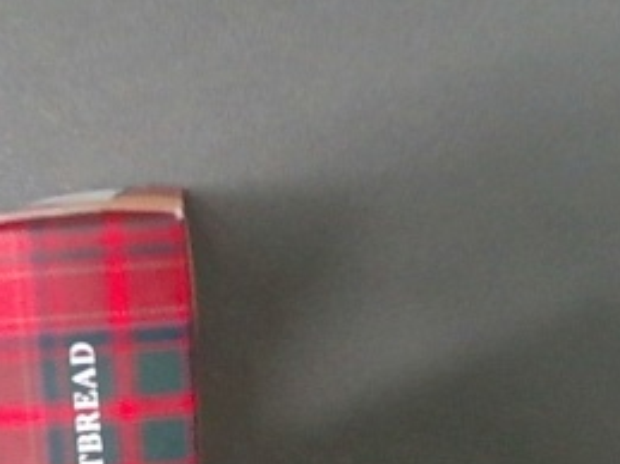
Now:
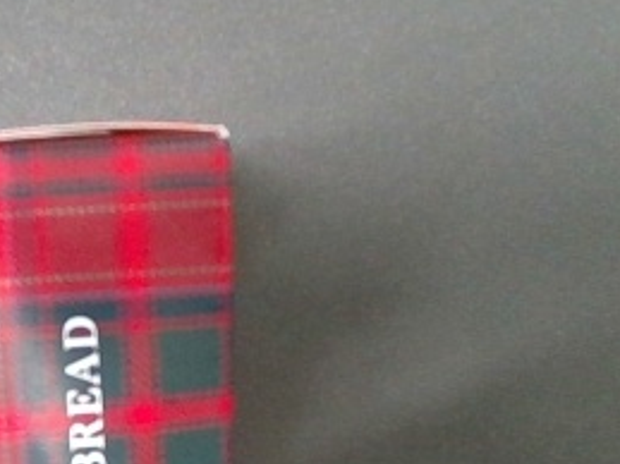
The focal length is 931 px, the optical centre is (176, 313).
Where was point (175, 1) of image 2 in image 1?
[178, 67]
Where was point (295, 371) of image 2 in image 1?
[274, 369]
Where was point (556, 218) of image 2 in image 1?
[489, 246]
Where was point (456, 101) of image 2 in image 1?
[407, 150]
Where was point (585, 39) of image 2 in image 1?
[514, 100]
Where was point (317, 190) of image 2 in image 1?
[292, 221]
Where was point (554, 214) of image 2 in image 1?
[487, 242]
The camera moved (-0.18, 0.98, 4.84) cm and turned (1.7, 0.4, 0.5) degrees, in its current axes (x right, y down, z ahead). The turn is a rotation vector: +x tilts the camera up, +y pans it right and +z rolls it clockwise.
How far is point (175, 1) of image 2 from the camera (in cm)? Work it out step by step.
Match in image 1: (178, 67)
Lens distortion: small
Without the rotation = (178, 67) rotated by (-1.7, -0.4, -0.5) degrees = (169, 96)
Shift in y = 96 - 1 = 95 px
Pixels from centre = 96 - 313 = -217 px
Depth = (focal length × move down - pixels from centre × move ahead) / shift = (931 × 0.98 - (-217) × 4.84) / 95 = (912.38 - (-1050.28)) / 95 = 1962.66 / 95 = 20.7 cm
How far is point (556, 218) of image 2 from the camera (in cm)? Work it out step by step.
Match in image 1: (489, 246)
Lens distortion: small
Without the rotation = (489, 246) rotated by (-1.7, -0.4, -0.5) degrees = (481, 271)
Shift in x = 481 - 556 = -75 px
Pixels from centre = 481 - 176 = 305 px
Depth = (focal length × move right - pixels from centre × move ahead) / shift = (931 × (-0.18) - 305 × 4.84) / (-75) = (-167.58 - 1476.2) / (-75) = -1643.78 / (-75) = 21.9 cm
